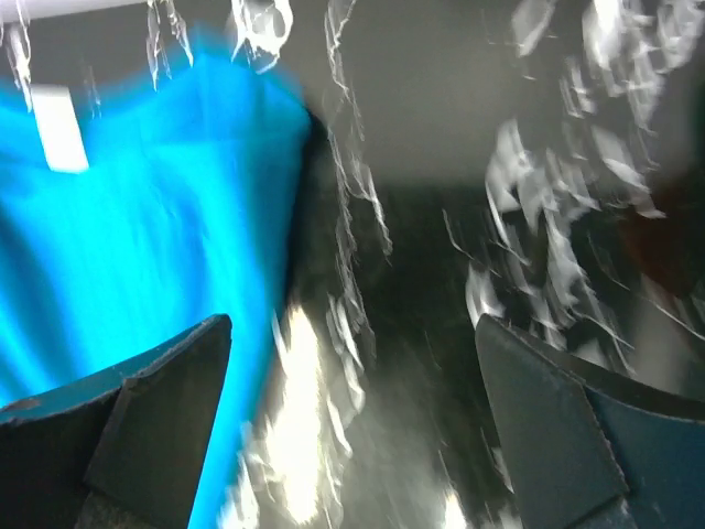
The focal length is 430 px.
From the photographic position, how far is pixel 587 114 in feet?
0.478

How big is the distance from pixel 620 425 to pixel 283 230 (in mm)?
139

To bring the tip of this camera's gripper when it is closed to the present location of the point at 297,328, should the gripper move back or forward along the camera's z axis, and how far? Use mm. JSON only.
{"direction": "forward", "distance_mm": 34}

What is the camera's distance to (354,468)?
0.600 ft

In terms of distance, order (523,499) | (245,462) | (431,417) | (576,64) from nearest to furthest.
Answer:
(523,499) → (576,64) → (431,417) → (245,462)

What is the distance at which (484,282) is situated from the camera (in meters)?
0.161

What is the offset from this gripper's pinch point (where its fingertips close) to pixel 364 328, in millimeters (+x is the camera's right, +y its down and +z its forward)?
(5, 5, 26)

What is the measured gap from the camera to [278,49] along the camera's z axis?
17.4cm

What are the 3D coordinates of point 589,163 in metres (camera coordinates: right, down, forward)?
(0.080, -0.036, 0.147)

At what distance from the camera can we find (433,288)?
0.166 m

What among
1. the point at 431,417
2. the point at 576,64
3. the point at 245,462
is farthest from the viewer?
the point at 245,462

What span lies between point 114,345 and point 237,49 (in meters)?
0.149

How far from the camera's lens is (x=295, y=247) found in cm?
18.1

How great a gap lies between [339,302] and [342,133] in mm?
67

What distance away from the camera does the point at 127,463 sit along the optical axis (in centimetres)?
8.1

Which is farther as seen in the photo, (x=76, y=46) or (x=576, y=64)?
(x=76, y=46)

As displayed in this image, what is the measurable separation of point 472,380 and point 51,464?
0.450ft

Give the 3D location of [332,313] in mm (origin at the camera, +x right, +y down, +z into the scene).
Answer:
(-10, 18, 179)

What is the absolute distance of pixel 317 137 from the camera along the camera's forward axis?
6.82 inches

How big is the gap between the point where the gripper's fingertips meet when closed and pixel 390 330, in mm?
28

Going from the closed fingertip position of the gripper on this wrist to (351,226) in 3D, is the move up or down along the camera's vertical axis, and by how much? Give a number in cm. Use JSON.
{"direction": "up", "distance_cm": 3.6}

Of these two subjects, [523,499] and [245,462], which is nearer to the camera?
[523,499]

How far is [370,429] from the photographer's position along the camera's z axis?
0.179 meters

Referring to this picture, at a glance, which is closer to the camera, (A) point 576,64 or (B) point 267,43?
(A) point 576,64

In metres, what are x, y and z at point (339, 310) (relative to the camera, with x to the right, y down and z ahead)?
(-0.007, 0.017, 0.178)

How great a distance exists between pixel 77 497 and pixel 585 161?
164mm

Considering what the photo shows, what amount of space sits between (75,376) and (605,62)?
0.270 meters
